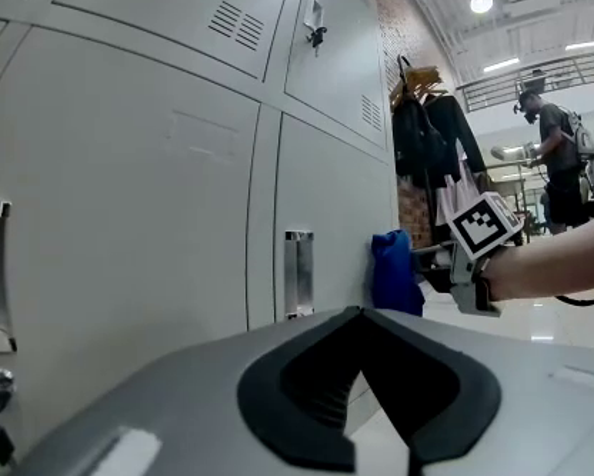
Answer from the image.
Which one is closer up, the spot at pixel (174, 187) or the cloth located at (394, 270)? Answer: spot at pixel (174, 187)
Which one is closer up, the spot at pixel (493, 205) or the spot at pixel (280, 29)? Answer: spot at pixel (493, 205)
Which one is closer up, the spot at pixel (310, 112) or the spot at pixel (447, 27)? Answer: spot at pixel (310, 112)
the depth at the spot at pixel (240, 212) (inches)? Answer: 8.5
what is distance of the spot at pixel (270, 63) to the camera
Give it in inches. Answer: 9.2
